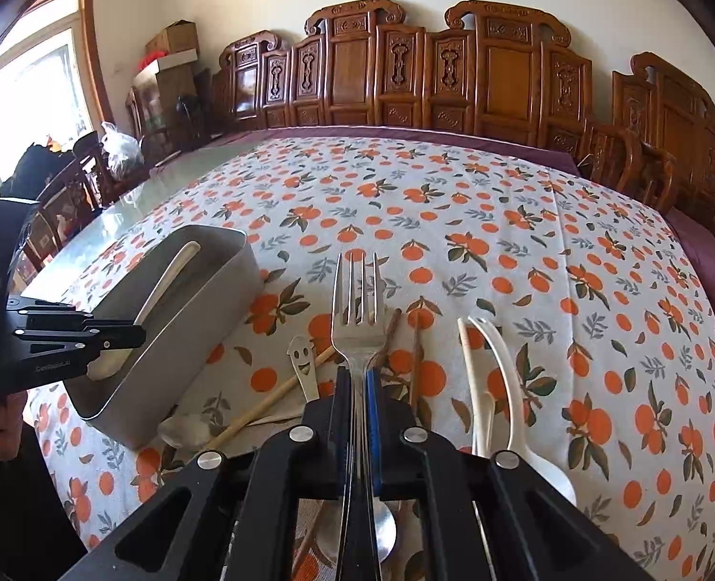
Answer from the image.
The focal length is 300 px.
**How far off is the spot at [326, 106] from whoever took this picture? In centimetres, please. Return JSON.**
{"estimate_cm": 124.2}

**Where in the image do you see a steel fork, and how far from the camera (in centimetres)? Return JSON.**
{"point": [356, 311], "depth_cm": 15.1}

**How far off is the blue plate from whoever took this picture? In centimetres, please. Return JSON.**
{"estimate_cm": null}

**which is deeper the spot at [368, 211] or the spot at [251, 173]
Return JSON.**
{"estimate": "spot at [251, 173]"}

